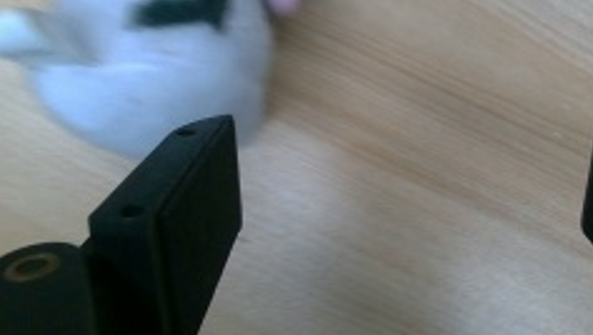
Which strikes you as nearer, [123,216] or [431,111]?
[123,216]

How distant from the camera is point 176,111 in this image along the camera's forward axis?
0.098m

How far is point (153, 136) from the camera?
0.332 feet

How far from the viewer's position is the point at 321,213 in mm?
164

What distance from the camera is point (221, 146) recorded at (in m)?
0.094

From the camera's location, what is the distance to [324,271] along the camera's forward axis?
6.56 inches

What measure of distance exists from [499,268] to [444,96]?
0.054 m

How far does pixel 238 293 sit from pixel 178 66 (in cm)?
9.6

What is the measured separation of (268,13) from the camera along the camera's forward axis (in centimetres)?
11.4

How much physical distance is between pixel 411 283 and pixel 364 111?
0.054m

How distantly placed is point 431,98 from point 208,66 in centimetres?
7.8

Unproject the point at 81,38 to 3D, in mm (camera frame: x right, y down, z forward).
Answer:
(-35, -21, 93)

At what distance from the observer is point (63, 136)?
173 millimetres

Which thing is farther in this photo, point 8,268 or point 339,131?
point 339,131

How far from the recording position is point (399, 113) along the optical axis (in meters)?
0.154

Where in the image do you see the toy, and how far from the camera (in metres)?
(156, 21), 0.092 metres

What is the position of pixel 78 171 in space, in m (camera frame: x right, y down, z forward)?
(-0.065, 0.001, 0.174)
